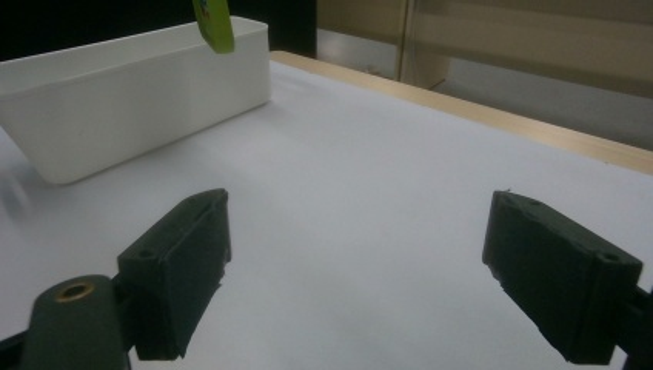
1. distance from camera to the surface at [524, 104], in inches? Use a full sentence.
The surface at [524, 104] has a depth from the camera of 77 inches.
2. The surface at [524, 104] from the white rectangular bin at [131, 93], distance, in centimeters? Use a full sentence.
A string stretched from the surface at [524, 104] to the white rectangular bin at [131, 93] would measure 215 centimeters.
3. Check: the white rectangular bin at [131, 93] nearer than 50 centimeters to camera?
yes
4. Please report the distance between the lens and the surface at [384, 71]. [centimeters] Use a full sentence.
The surface at [384, 71] has a depth from the camera of 235 centimeters.
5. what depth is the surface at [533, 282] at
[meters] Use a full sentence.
The surface at [533, 282] is at a depth of 0.08 meters.
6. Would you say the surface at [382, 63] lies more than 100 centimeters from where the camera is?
yes
